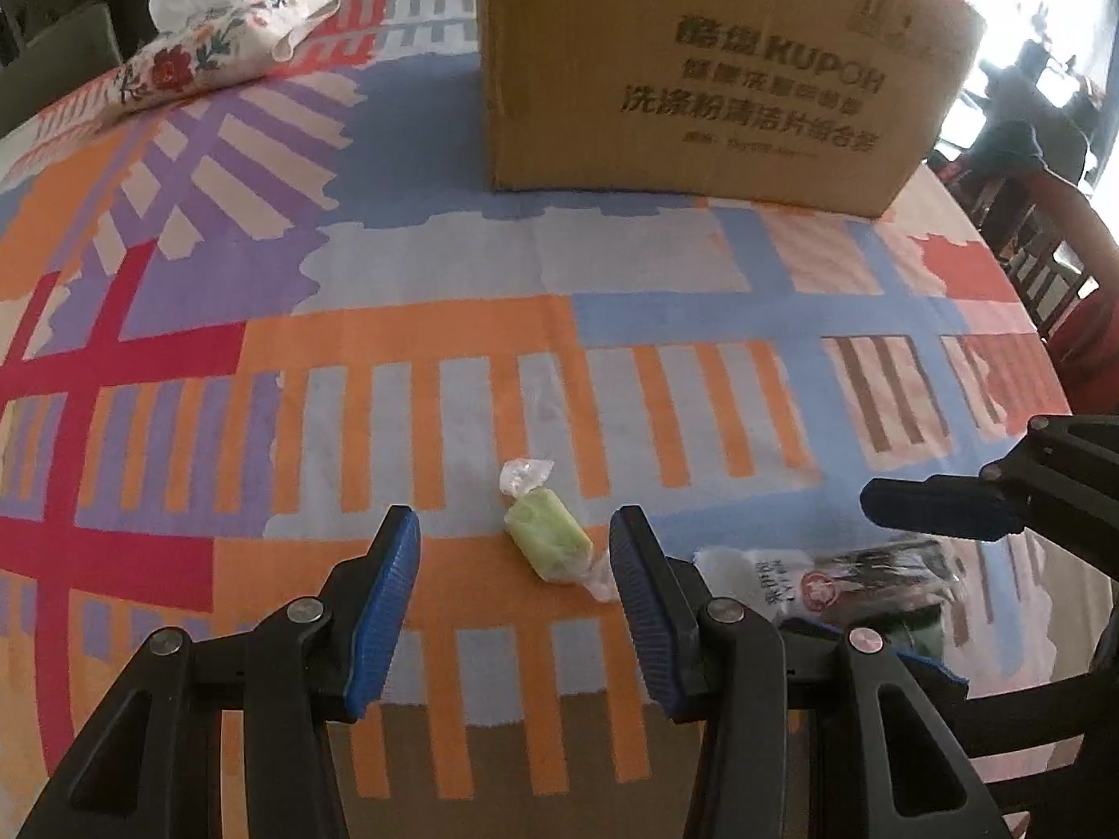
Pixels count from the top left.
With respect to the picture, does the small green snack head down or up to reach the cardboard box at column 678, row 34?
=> up
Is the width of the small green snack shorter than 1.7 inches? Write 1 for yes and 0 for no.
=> 1
